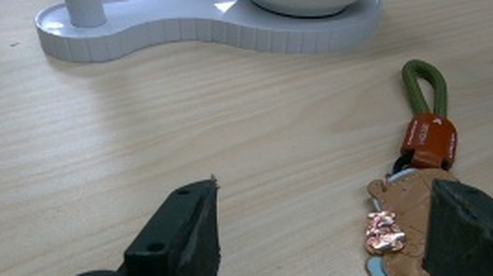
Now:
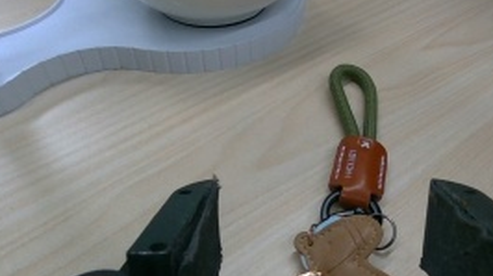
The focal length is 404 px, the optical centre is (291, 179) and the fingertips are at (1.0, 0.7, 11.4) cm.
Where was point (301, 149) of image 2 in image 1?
[373, 122]
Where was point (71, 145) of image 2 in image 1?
[162, 91]
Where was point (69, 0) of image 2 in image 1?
out of view
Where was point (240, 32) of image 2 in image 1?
[321, 23]
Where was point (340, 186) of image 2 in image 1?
[412, 150]
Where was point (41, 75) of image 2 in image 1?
[144, 34]
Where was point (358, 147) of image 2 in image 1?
[430, 122]
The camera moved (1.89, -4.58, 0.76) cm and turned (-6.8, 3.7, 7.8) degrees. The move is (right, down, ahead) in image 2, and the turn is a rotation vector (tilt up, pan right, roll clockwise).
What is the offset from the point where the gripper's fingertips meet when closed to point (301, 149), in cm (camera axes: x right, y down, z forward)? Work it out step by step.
Same point in image 1: (373, 122)
Lens distortion: small
With the camera's turn undone = (373, 122) rotated by (6.8, -3.7, -7.8) degrees = (336, 64)
Disparity in y = 64 - 149 = -85 px
Pixels from centre = 64 - 179 = -115 px
Depth = (focal length × move down - pixels from centre × move ahead) / disparity = (404 × (-4.58) - (-115) × 0.76) / (-85) = (-1850.32 - (-87.4)) / (-85) = -1762.92 / (-85) = 20.7 cm
Right of the camera = (x - centre x) × depth / focal length = (301 - 291) × 20.7 / 404 = 0.5 cm
Down from the camera = (y - centre y) × depth / focal length = (149 - 179) × 20.7 / 404 = -1.5 cm
Offset = (right, down, depth) - fingertips = (0.5, -1.5, 20.7) - (1.0, 0.7, 11.4) = (-0.5, -2.2, 9.3) cm
If I closed now, would that point be between the fingertips? no
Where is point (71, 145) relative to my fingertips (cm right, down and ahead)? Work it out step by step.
Same point in image 1: (162, 91)
Lens distortion: small
With the camera's turn undone = (162, 91) rotated by (6.8, -3.7, -7.8) degrees = (113, 58)
Disparity in y = 58 - 145 = -87 px
Pixels from centre = 58 - 179 = -121 px
Depth = (focal length × move down - pixels from centre × move ahead) / disparity = (404 × (-4.58) - (-121) × 0.76) / (-87) = (-1850.32 - (-91.96)) / (-87) = -1758.36 / (-87) = 20.2 cm
Right of the camera = (x - centre x) × depth / focal length = (71 - 291) × 20.2 / 404 = -11.0 cm
Down from the camera = (y - centre y) × depth / focal length = (145 - 179) × 20.2 / 404 = -1.7 cm
Offset = (right, down, depth) - fingertips = (-11.0, -1.7, 20.2) - (1.0, 0.7, 11.4) = (-12.0, -2.4, 8.8) cm
If I closed now, would that point be between the fingertips? no
